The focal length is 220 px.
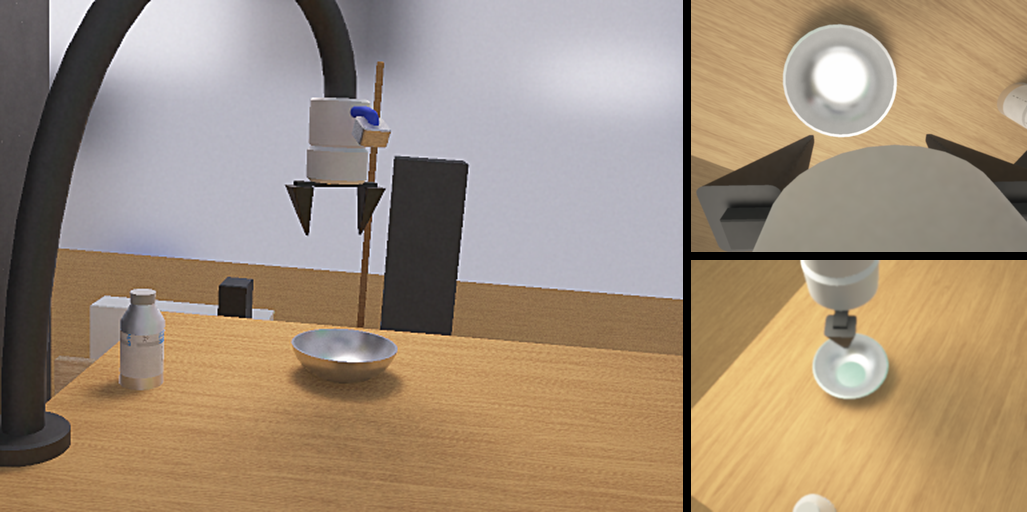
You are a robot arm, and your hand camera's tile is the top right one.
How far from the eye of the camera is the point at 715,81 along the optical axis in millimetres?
312

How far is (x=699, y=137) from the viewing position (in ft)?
1.145

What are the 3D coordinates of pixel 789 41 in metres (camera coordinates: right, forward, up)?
(-0.093, 0.291, 0.113)

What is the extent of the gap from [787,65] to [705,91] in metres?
0.150

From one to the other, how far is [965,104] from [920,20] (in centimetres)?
14.1

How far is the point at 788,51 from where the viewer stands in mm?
296

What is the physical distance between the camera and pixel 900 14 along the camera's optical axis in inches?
11.00

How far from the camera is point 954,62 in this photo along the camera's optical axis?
305 mm

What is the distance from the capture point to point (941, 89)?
321mm

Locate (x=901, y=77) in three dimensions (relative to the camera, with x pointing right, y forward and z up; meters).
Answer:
(0.061, 0.314, 0.069)

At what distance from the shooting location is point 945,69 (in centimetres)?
30.9

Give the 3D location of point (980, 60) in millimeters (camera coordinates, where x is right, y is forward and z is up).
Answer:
(169, 305, 92)

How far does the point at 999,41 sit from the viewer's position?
0.966ft

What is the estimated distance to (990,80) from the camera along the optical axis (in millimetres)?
316
